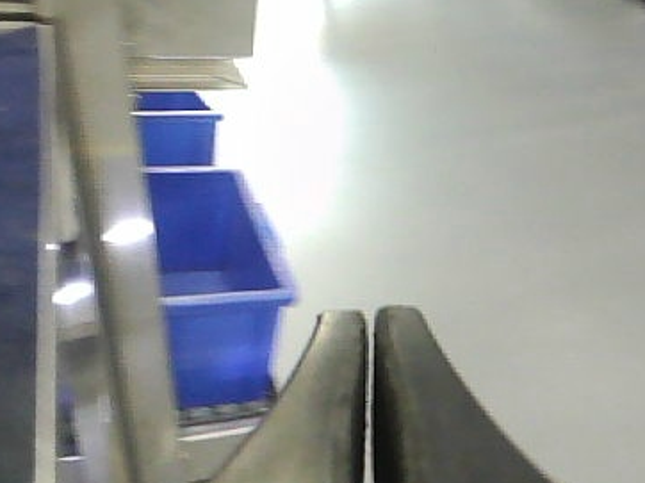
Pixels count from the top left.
Q1. I'm trying to tell which is farther from the camera, the surface at (588, 382) or the surface at (205, 432). Tell me briefly.
A1. Probably the surface at (588, 382).

Q2. which one is more distant the surface at (351, 220) or the surface at (31, 66)
Answer in a sentence.
A2. That would be the surface at (351, 220).

Q3. Which is the more distant of the surface at (250, 344) and the surface at (414, 57)? Answer in a sentence.
A3. That's the surface at (414, 57).

Q4. At what distance from the camera does the surface at (597, 448) appear? Answer in a sentence.
A4. It's about 1.32 metres away.

Q5. Not the pixel distance, the real one: how far is the surface at (414, 57) from the surface at (31, 66)? Tell me briefly.
A5. About 2.15 metres.

